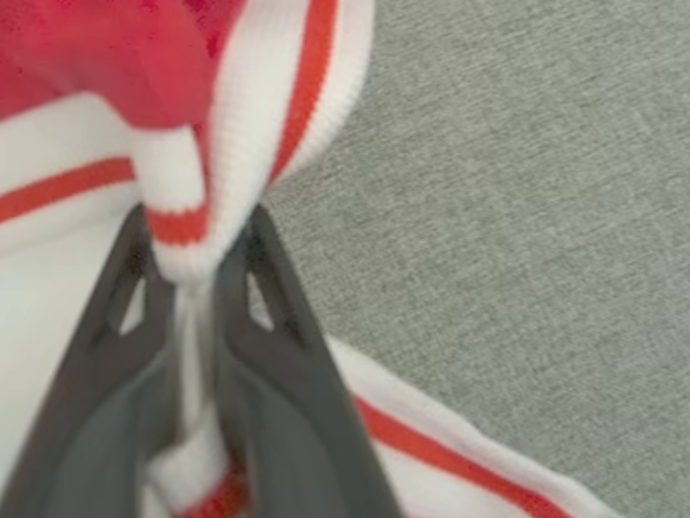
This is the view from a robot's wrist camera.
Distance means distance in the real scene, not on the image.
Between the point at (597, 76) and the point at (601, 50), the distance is 0.3 in.
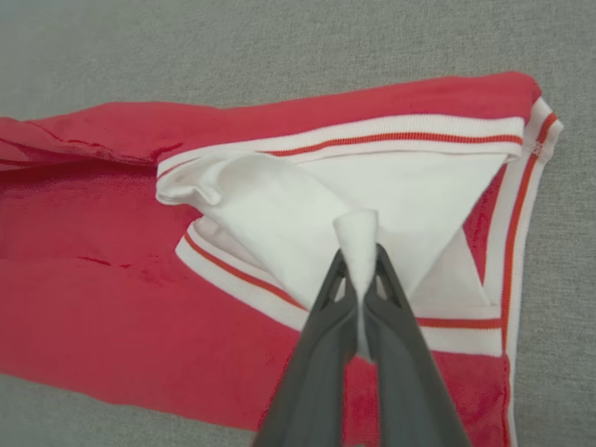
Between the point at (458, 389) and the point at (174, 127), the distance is 7.3 in.
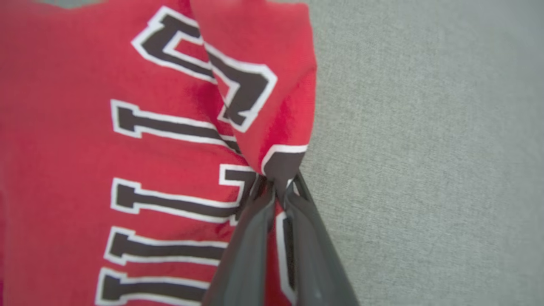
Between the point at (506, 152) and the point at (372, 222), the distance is 6.6 in.
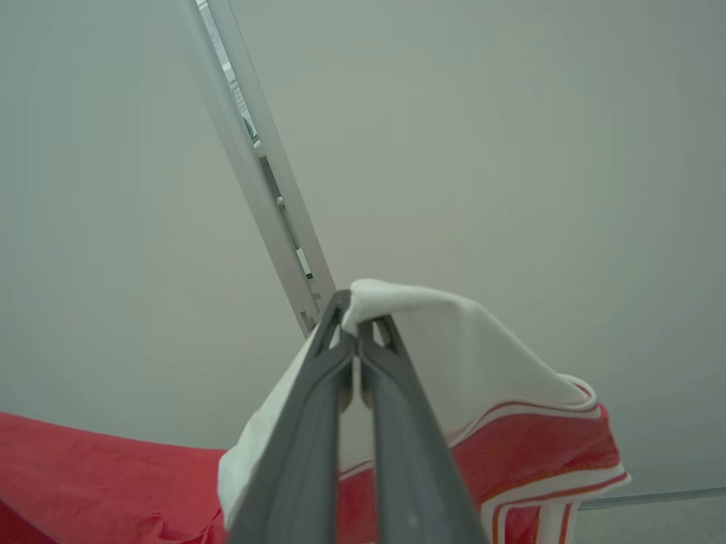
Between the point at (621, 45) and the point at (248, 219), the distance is 20.1 in.
